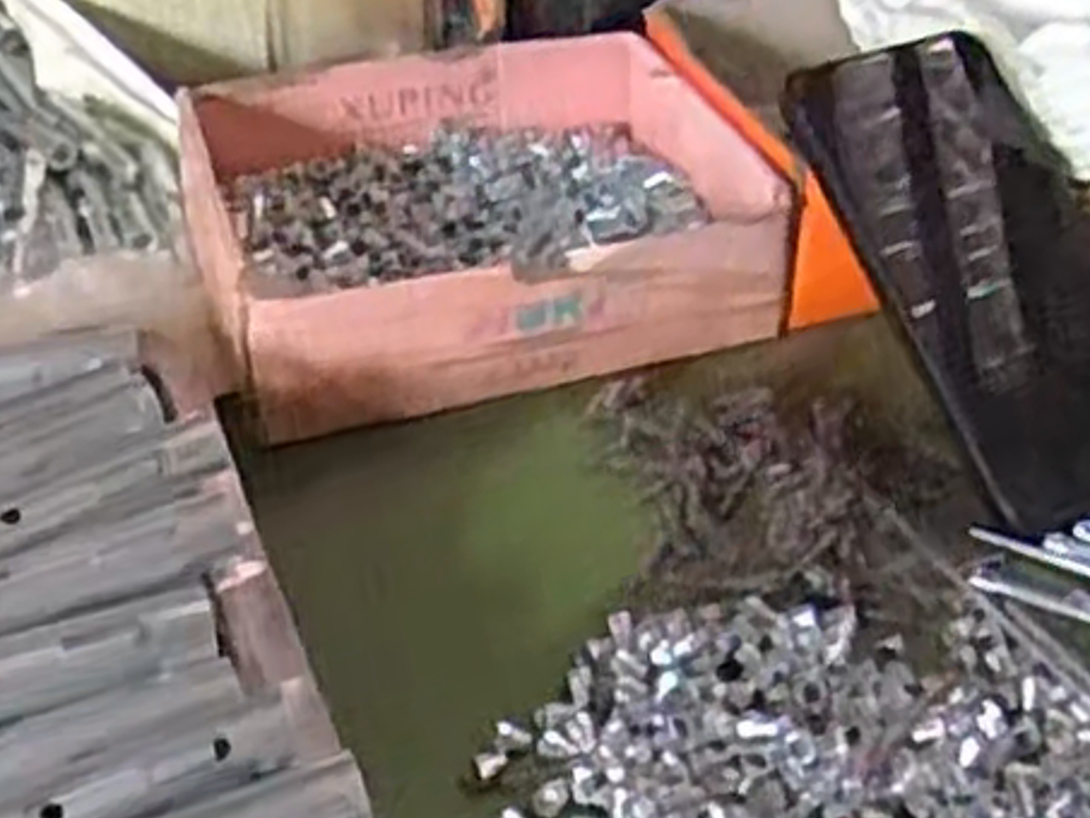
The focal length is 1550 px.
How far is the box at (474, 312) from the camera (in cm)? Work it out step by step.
Edges: (209, 301), (786, 182)
Actual size ≈ 19.7 cm
Size in the image = √((786 − 209)² + (301 − 182)²) = 589 px
Depth = focal length × actual size / size in the image = 1550 × 19.7 / 589 = 51.8 cm
